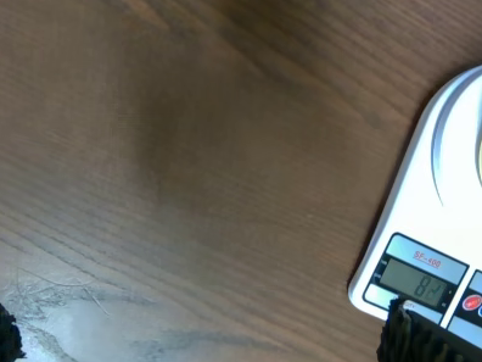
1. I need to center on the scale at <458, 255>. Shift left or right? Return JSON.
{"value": "right"}
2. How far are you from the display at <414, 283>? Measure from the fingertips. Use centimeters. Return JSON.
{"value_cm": 24.5}
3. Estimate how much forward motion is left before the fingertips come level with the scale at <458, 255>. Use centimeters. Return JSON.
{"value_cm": 16.6}
